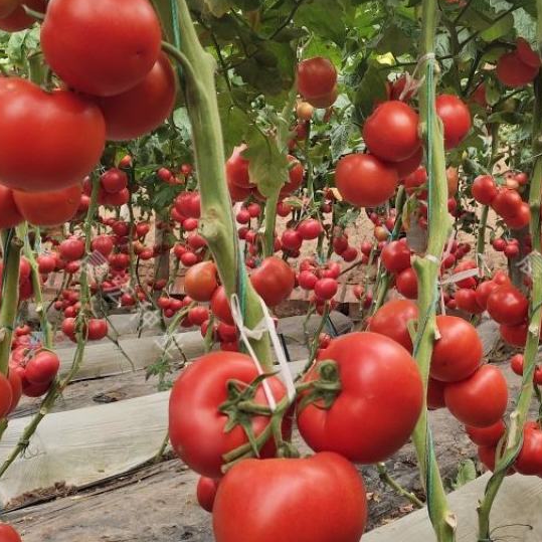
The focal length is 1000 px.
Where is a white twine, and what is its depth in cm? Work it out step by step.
Position in the image: (276, 346)
Opposite edges: (235, 294), (291, 399)
Size in the image = √((291 − 235)² + (399 − 294)²) = 119 px
Real size ≈ 6.8 cm
Distance = focal length × real size ÷ size in the image = 1000 × 6.8 ÷ 119 = 57.1 cm
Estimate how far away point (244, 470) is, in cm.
52.0
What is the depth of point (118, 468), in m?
2.357
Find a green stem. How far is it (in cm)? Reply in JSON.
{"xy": [529, 349], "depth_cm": 121.1}
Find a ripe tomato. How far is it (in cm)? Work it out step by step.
Position in the image: (290, 515)
Opposite edges: (215, 539), (366, 497)
Size in the image = √((366 − 215)² + (539 − 497)²) = 157 px
Real size ≈ 8.1 cm
Distance = focal length × real size ÷ size in the image = 1000 × 8.1 ÷ 157 = 51.6 cm
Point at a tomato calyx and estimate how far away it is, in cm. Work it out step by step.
Position in the image: (321, 386)
Opposite edges: (302, 409), (337, 363)
Size in the image = √((337 − 302)² + (409 − 363)²) = 58 px
Real size ≈ 3.2 cm
Distance = focal length × real size ÷ size in the image = 1000 × 3.2 ÷ 58 = 55.2 cm
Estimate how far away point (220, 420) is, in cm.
53.7
